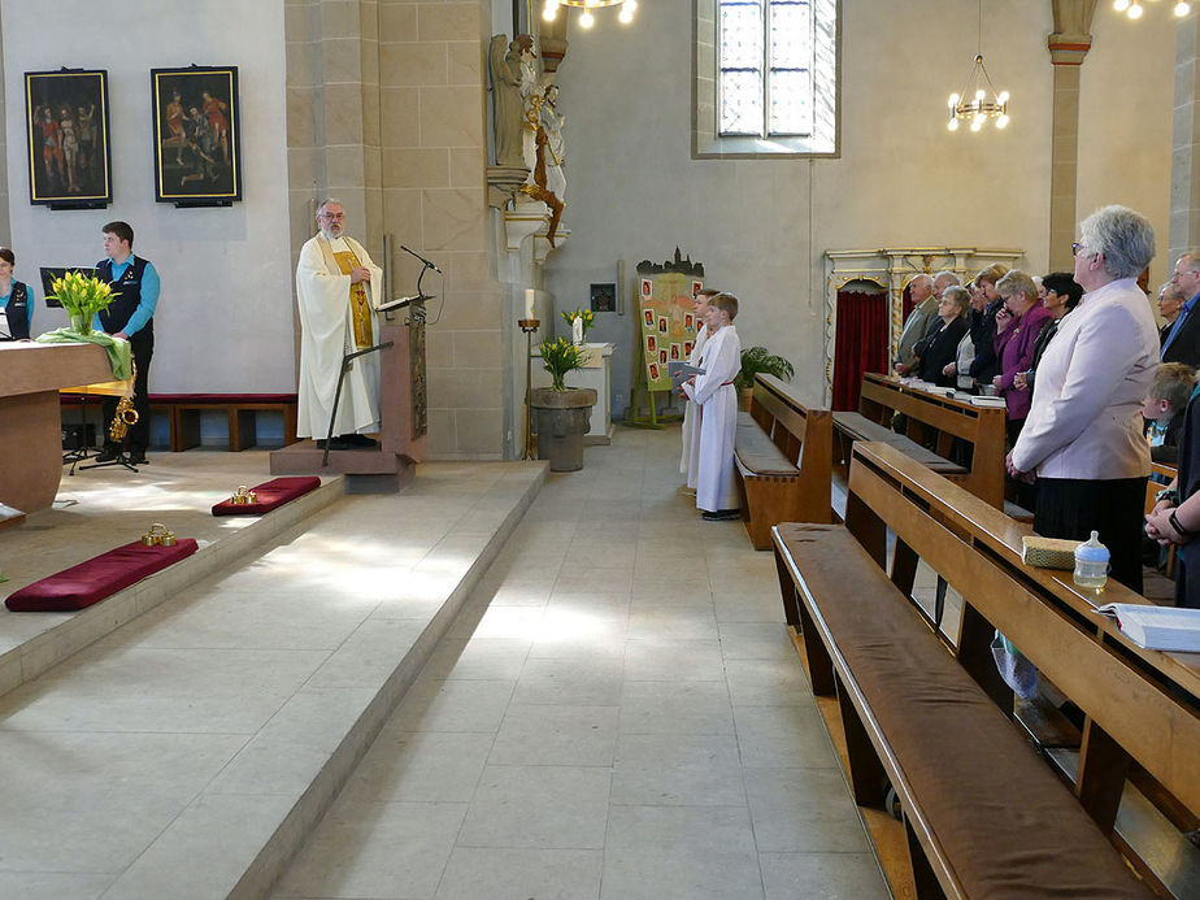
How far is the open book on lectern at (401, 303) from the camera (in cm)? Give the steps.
Edge pixels: (375, 309), (436, 296)
Real size ≈ 40.0 cm
Size in pixels = √((436 - 375)² + (309 - 296)²) = 62 px
Focal length ≈ 1160 px
Depth = focal length × real size / size in pixels = 1160 × 40.0 / 62 = 748.4 cm
